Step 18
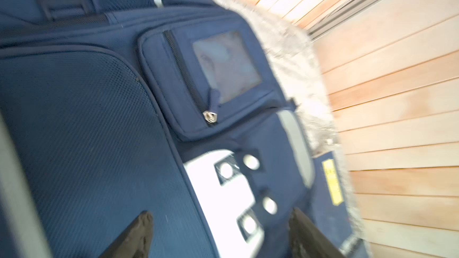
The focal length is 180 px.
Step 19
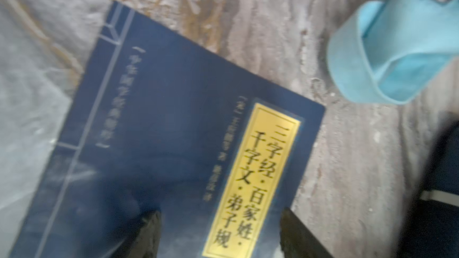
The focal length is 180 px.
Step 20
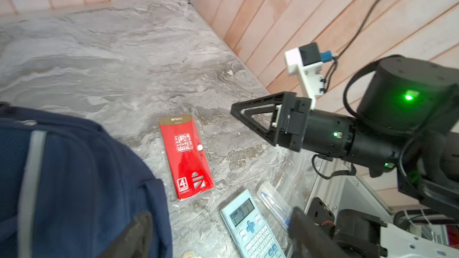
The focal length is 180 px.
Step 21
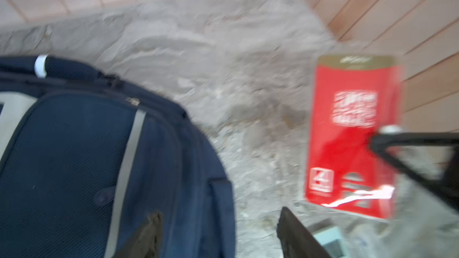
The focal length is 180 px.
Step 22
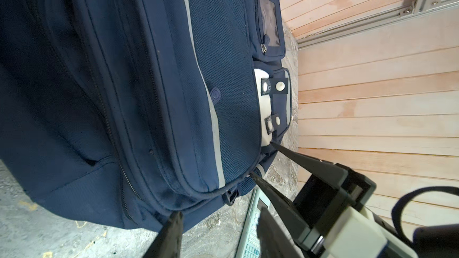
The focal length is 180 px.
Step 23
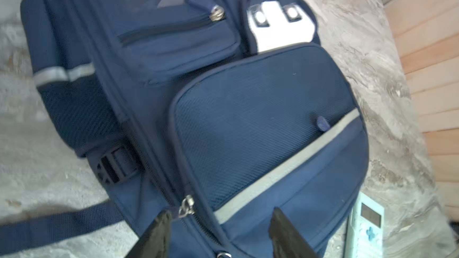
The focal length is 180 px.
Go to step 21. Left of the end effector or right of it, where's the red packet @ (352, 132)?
right

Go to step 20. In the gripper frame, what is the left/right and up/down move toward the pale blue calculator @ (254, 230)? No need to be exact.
right 7 cm; down 26 cm

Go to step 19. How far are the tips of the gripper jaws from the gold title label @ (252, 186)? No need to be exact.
around 3 cm

